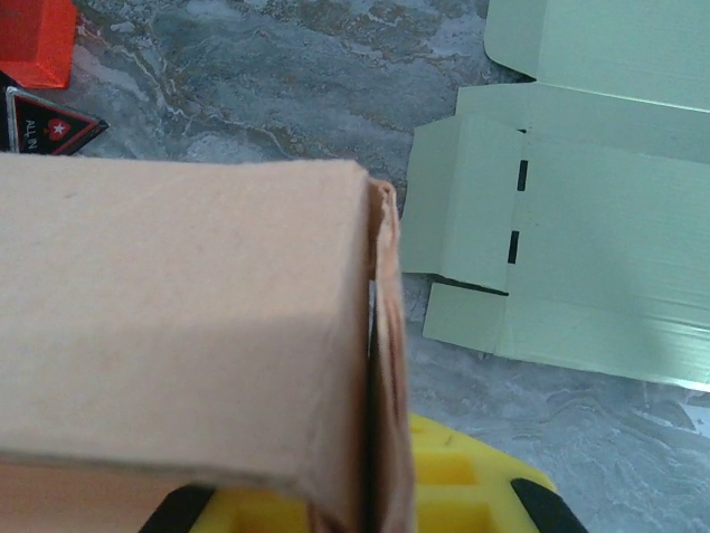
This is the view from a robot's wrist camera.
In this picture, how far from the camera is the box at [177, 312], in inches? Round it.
2 in
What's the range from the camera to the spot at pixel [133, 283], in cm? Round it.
6 cm
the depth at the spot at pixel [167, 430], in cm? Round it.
5 cm
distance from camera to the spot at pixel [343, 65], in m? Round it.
0.30 m
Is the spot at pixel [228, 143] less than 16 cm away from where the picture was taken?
no
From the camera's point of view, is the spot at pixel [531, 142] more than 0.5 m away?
no
